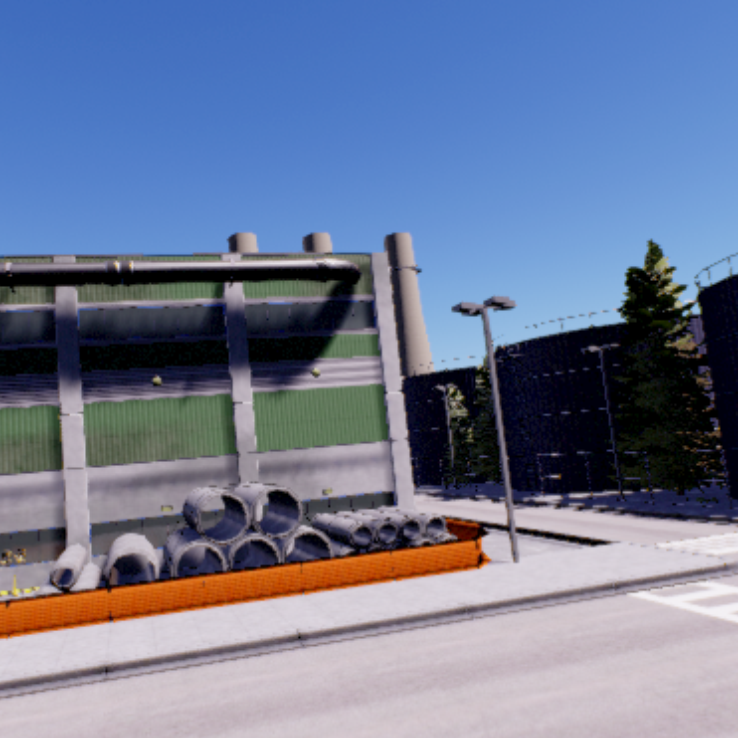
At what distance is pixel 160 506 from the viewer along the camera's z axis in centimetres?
2859

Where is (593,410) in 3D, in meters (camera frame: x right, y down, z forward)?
(16.33, 3.22, 50.38)

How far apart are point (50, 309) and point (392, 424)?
17.8 meters

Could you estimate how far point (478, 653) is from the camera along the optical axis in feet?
50.6

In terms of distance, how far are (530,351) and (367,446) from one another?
2521cm

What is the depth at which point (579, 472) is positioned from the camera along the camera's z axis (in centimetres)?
5072

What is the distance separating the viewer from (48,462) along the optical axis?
27.0m

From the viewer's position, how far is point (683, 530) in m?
31.1

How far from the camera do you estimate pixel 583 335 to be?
51.1m

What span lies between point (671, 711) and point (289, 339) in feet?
77.2

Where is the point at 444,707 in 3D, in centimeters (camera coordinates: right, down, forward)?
(137, 650, 1239)

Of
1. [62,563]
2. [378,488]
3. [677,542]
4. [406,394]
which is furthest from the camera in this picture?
[406,394]

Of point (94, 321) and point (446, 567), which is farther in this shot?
point (94, 321)

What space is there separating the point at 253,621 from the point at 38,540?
14.0m

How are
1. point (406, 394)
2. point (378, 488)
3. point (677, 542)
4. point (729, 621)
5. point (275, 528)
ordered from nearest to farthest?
point (729, 621) → point (275, 528) → point (677, 542) → point (378, 488) → point (406, 394)

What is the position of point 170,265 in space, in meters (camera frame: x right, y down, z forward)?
(-9.38, -4.80, 28.76)

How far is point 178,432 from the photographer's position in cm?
2939

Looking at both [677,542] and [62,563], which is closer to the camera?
[62,563]

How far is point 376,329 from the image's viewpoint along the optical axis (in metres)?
34.0

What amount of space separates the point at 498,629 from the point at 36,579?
20.2 m

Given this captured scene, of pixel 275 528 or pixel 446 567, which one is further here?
pixel 275 528

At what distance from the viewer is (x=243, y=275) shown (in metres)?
30.1

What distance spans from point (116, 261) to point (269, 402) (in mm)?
9920
